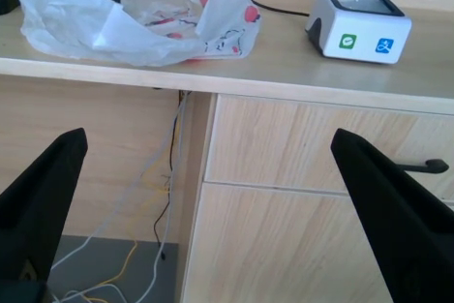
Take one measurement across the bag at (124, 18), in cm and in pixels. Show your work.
Real size ≈ 28.5 cm
Opposite edges: (24, 18), (259, 18)
Size in pixels = 259 − 24 = 235 px
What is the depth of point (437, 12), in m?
0.66
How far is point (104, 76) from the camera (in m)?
0.33
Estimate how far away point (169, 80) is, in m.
0.33
